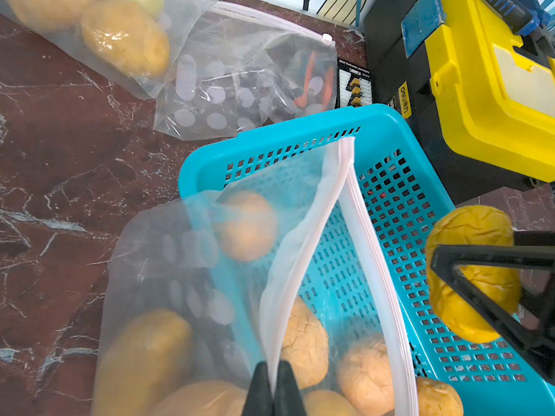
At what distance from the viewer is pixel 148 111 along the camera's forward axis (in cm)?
35.1

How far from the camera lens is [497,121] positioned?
298mm

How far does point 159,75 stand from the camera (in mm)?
334

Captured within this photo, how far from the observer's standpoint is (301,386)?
275 mm

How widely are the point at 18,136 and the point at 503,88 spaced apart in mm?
482

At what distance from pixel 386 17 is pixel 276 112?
245 millimetres

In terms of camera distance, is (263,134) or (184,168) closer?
(184,168)

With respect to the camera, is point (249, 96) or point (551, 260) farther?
point (249, 96)

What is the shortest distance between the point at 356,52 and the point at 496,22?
218mm

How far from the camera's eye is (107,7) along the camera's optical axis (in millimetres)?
312

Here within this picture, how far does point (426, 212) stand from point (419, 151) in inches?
2.54

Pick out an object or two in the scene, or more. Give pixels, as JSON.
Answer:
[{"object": "clear zipper bag", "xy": [167, 258]}]

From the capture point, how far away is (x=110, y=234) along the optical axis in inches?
11.64

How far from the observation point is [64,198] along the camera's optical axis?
290 mm

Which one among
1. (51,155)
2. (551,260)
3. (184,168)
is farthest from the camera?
(51,155)

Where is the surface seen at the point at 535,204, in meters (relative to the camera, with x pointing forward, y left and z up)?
(0.576, -0.480, 0.006)

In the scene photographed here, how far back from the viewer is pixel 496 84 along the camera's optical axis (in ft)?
0.985

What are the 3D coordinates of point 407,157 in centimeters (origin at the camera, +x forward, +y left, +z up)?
(34.5, -14.7, 5.4)
